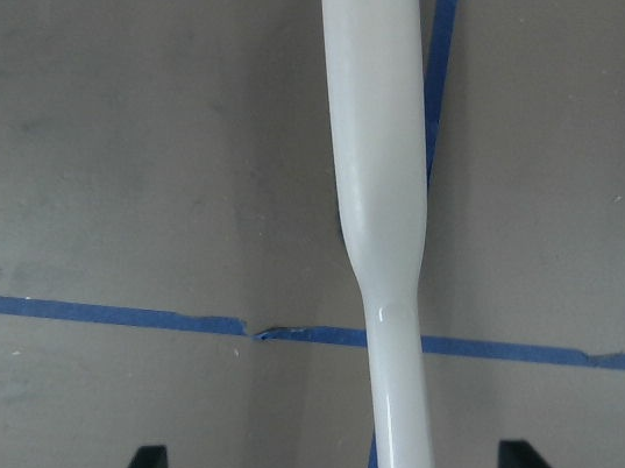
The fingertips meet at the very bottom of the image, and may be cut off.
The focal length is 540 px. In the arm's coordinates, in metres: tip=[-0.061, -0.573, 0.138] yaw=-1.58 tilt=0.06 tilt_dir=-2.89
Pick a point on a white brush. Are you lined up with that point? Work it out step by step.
White brush: at (371, 15)
Where the gripper would land: (308, 327)
Error right in the picture ≈ 0.024 m
Error up in the picture ≈ 0.145 m
Picture right, in the arm's axes = (cos(yaw), sin(yaw)) = (cos(-1.58), sin(-1.58)) = (-0.009, -1.000)
Picture up, in the arm's axes = (-sin(yaw), cos(yaw)) = (1.000, -0.009)
Move = error right × picture right + error up × picture up = 0.024 × (-0.009, -1.000) + 0.145 × (1.000, -0.009) = (0.145, -0.025) m
Target = tip + move = (-0.061, -0.573) + (0.145, -0.025) = (0.084, -0.598) m
Distance to move = √(0.145² + (-0.025)²) = 0.147 m
Lined up (within 0.02 m)? 0.147 ≥ 0.02, so no
